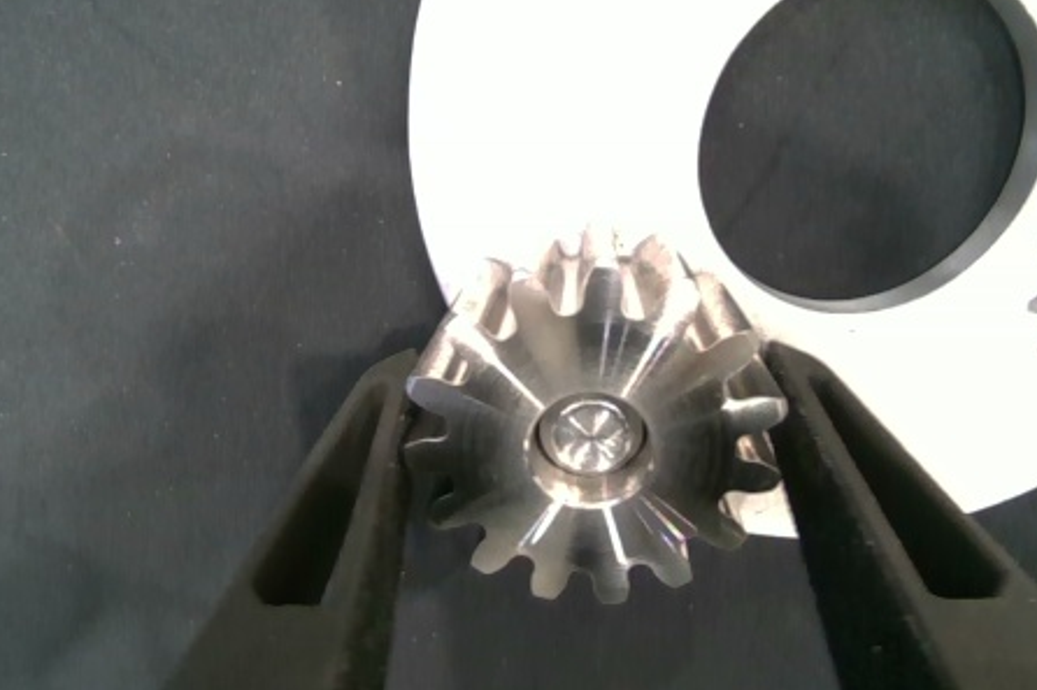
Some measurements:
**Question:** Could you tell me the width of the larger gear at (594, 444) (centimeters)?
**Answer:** 4.7 cm

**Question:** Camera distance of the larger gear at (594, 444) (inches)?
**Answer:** It's roughly 3.9 in from the lens.

